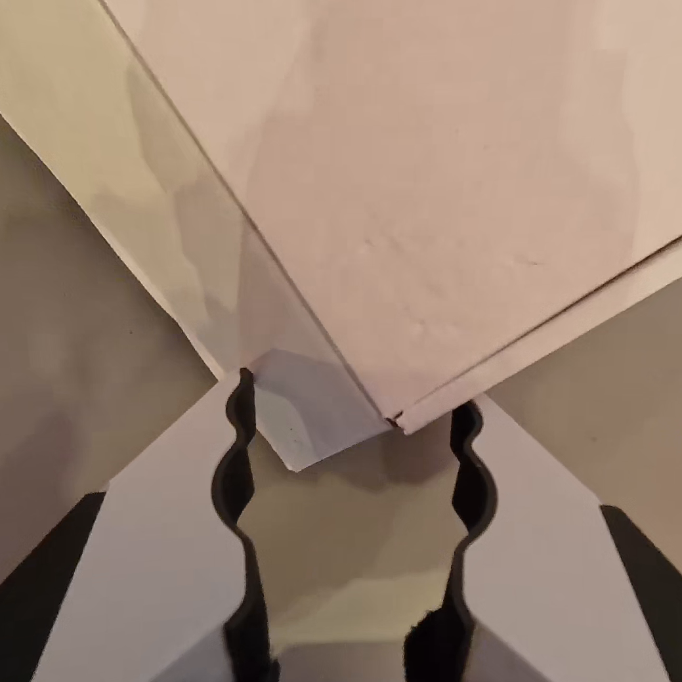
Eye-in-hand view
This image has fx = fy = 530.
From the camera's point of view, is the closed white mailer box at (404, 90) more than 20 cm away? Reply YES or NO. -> NO
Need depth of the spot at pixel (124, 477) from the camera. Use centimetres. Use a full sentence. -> The distance from the camera to the spot at pixel (124, 477) is 9 cm.
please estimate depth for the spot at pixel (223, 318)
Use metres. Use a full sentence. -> The spot at pixel (223, 318) has a depth from the camera of 0.15 m.
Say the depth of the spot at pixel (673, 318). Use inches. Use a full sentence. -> The distance between the lens and the spot at pixel (673, 318) is 6 in.
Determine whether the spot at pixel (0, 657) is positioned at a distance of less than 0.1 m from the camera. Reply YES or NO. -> YES
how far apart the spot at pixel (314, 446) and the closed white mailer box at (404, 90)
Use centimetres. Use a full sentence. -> In the real scene, the spot at pixel (314, 446) and the closed white mailer box at (404, 90) are separated by 9 cm, point to point.
